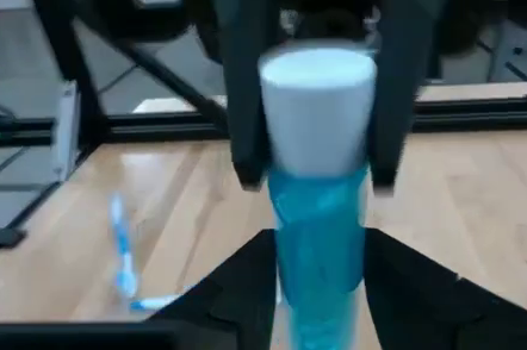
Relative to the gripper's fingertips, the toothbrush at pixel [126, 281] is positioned 6 in to the left, 6 in down and 7 in forward.
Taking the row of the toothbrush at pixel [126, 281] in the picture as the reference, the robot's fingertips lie above it.
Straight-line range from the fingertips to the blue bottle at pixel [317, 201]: 1 in.
